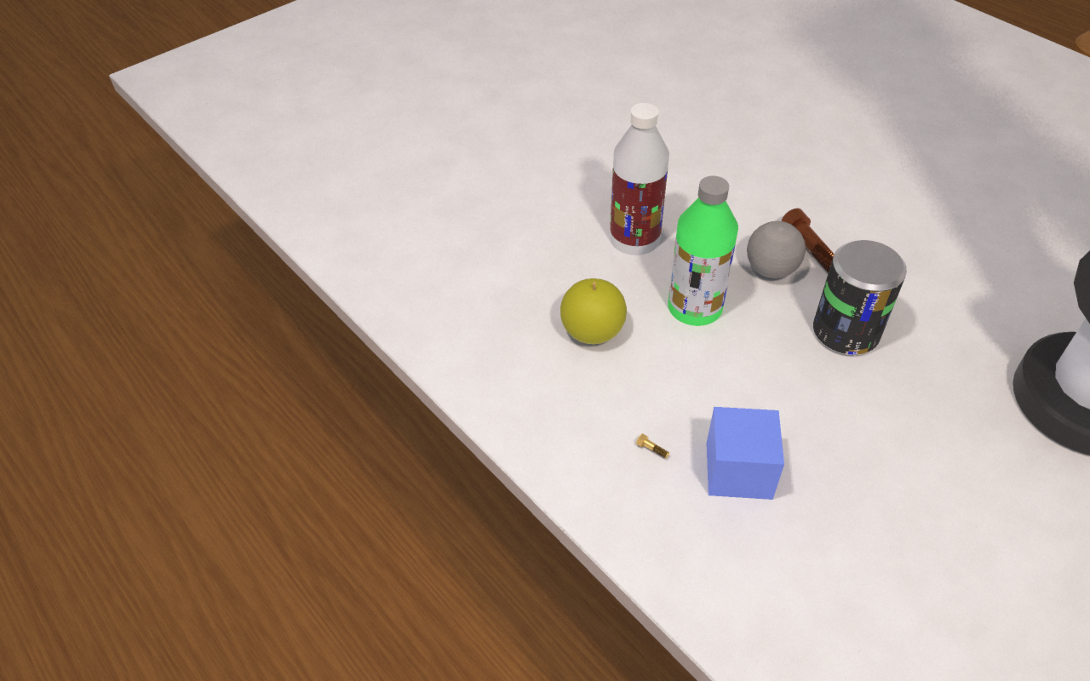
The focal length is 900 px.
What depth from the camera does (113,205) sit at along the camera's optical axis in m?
2.170

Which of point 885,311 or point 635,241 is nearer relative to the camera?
point 885,311

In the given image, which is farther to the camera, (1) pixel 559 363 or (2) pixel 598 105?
(2) pixel 598 105

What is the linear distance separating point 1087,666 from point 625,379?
0.489 m

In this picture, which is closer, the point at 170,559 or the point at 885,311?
the point at 885,311

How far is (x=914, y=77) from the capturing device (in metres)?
1.342

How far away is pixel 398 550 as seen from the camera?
1556mm

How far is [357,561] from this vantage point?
5.065ft

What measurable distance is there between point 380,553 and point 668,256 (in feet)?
2.566

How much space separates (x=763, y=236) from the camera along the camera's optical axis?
1.034 metres

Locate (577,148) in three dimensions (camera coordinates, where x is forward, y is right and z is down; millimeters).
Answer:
(1244, 45, -265)

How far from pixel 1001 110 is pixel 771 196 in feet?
1.303

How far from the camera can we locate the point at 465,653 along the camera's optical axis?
143.5cm

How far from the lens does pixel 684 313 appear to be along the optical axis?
101.8 cm

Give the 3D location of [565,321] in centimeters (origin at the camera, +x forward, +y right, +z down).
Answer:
(98.3, 2.2, -2.1)

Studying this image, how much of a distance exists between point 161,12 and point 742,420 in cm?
257.5

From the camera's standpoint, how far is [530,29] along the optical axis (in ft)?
4.755
